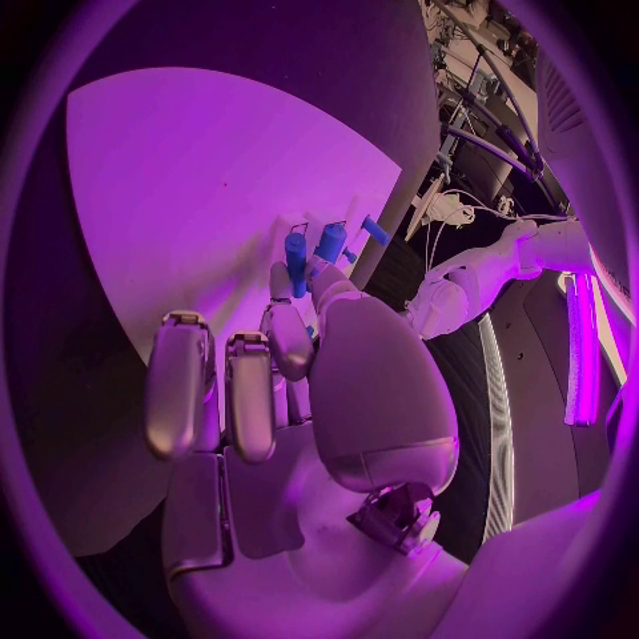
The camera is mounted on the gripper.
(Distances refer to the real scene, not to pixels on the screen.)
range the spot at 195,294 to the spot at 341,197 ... 155 mm
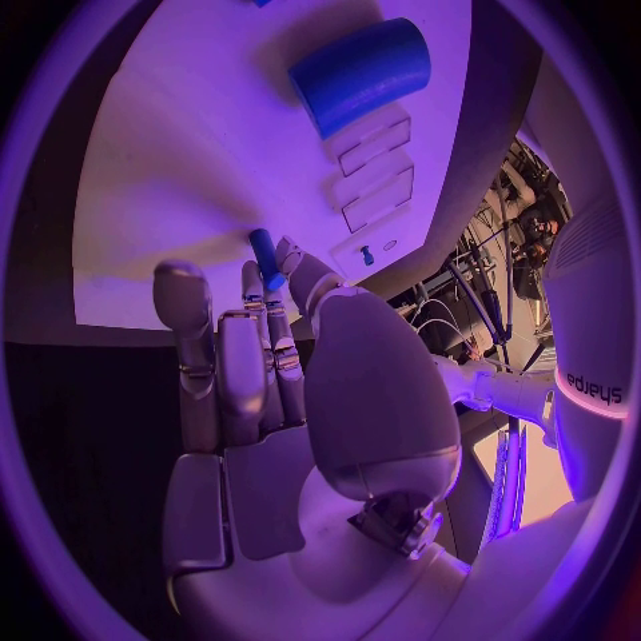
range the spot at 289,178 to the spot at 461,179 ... 235 mm
